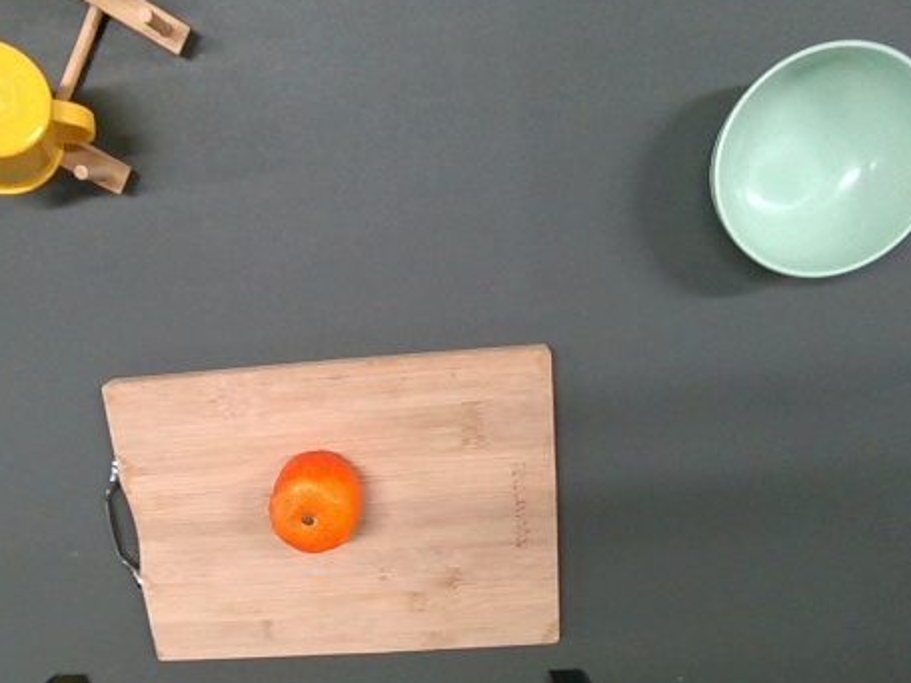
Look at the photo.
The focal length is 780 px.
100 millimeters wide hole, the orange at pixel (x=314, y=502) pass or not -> yes
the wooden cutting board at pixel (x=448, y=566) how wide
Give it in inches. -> 12.7 inches
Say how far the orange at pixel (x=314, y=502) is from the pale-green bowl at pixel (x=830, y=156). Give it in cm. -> 40.8 centimeters
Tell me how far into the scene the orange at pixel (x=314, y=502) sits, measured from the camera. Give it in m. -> 0.533 meters
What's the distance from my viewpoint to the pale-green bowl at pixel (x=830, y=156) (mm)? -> 499 millimeters
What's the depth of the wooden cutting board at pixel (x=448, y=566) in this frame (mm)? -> 599 millimeters
